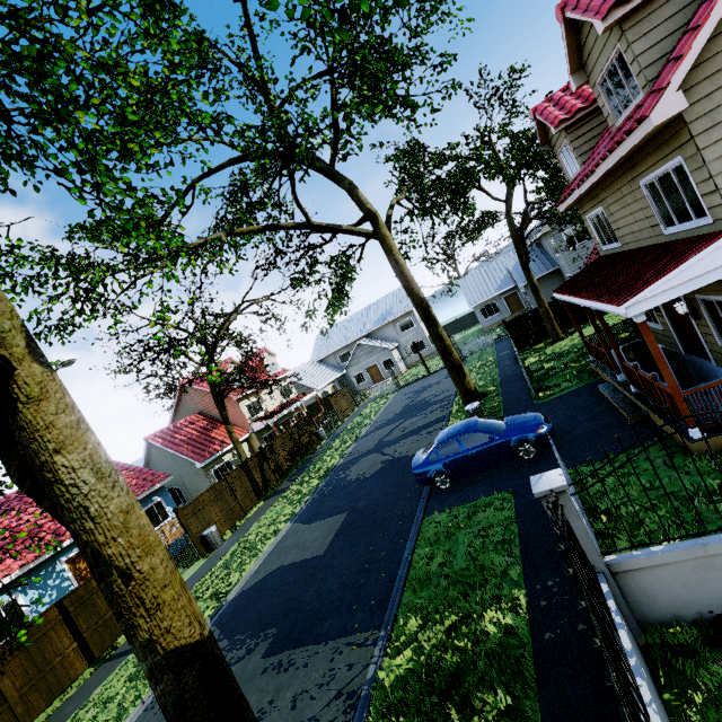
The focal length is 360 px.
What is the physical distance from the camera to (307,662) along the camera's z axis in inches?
301

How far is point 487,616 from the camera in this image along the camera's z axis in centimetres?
634

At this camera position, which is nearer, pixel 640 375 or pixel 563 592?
pixel 563 592

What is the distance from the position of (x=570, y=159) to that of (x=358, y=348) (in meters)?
31.8

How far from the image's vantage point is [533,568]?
6852mm

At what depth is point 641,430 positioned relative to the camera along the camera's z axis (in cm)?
902

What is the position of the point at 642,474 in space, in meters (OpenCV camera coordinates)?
(5.94, 2.39, 7.62)

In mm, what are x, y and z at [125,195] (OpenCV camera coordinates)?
(-3726, -2618, 5719)

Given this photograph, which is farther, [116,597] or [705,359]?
[705,359]

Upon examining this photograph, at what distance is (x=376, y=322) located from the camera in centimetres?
4469

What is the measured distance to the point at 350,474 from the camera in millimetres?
18016

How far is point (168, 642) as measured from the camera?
106 inches

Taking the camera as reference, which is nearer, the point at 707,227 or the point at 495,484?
the point at 707,227

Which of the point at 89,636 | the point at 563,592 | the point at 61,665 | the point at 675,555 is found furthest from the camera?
the point at 89,636

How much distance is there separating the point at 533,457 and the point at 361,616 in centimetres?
625

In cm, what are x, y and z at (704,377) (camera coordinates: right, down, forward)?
(866, 41, 910)

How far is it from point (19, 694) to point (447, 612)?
13212mm

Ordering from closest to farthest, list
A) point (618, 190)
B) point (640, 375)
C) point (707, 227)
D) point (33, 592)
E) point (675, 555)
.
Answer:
point (675, 555) < point (707, 227) < point (640, 375) < point (618, 190) < point (33, 592)

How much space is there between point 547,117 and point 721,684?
1363cm

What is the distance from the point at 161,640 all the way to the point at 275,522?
14877mm

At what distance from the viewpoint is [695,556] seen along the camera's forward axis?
445 cm

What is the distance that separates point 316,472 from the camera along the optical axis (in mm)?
21312

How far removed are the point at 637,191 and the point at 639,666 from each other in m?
9.73
